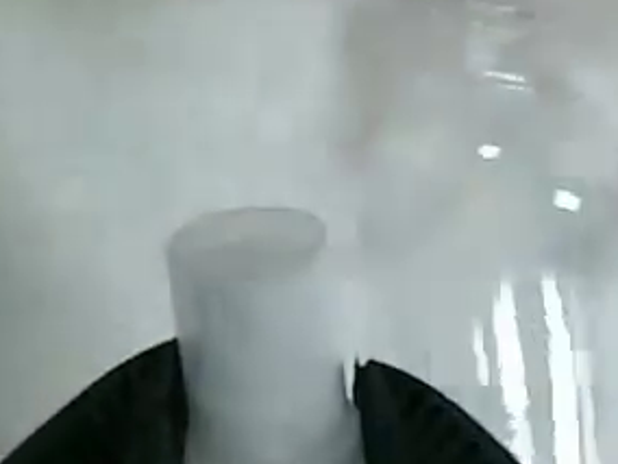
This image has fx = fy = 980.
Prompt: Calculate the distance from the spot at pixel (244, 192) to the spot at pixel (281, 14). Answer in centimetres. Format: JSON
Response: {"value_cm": 3.7}

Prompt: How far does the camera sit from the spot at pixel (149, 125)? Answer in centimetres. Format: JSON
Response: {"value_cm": 20.3}

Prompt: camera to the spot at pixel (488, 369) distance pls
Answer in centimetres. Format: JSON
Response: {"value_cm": 21.7}

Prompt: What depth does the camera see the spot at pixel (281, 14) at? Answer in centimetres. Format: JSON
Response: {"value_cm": 19.5}

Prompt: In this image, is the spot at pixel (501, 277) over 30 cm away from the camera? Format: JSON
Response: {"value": false}

